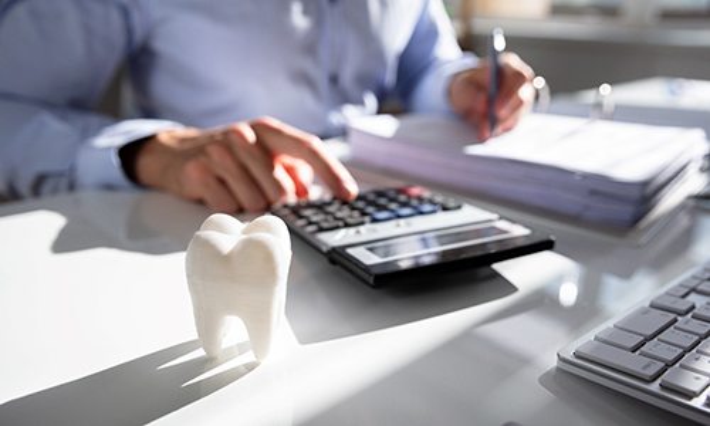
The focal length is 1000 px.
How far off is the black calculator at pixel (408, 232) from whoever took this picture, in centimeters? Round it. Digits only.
69
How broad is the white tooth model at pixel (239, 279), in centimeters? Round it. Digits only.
5
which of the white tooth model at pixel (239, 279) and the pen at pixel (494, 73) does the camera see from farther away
pen
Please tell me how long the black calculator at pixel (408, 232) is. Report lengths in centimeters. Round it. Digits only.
19
